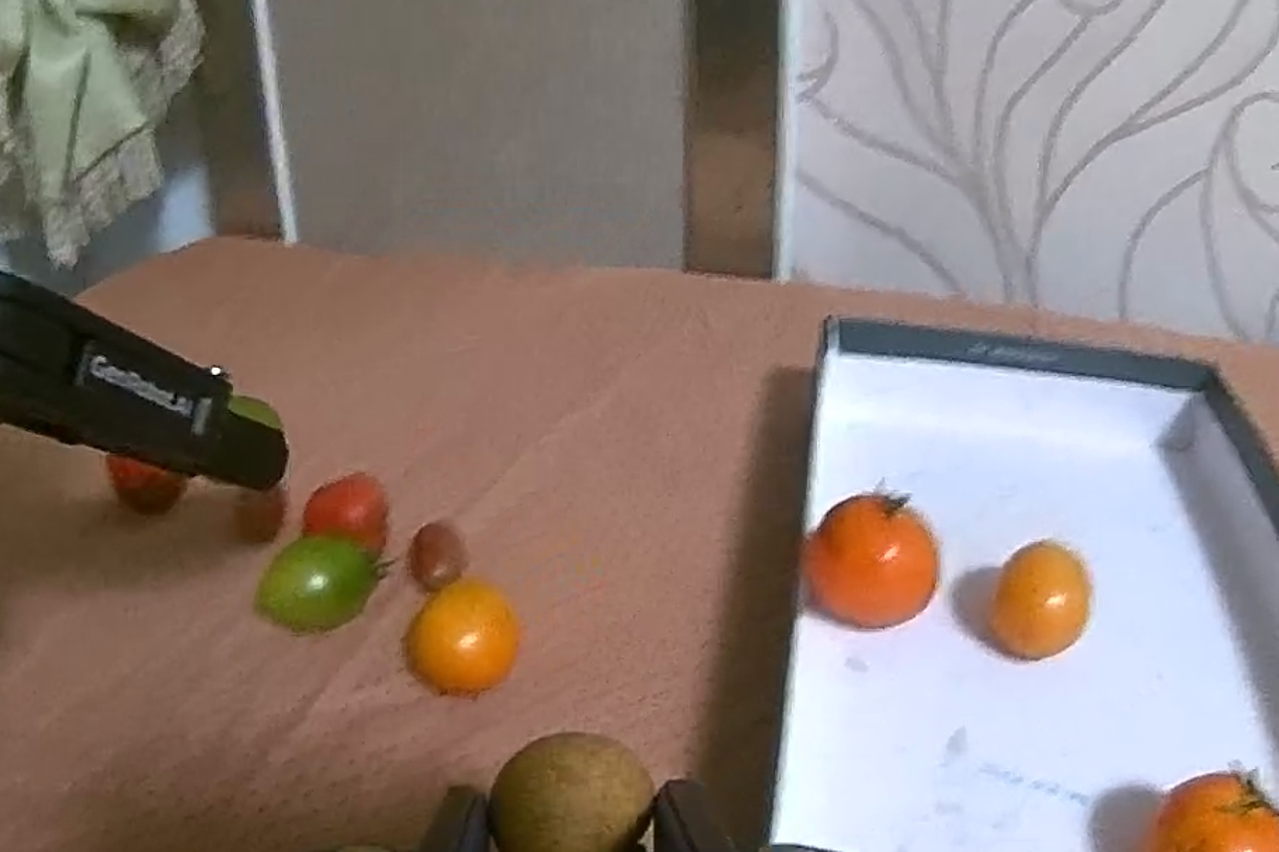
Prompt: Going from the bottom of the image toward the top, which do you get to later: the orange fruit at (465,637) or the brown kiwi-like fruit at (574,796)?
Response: the orange fruit

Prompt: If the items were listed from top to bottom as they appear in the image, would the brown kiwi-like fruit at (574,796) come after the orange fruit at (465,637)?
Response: yes

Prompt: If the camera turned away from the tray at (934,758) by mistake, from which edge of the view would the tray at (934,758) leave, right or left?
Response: right

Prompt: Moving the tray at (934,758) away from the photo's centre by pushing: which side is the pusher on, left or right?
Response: left

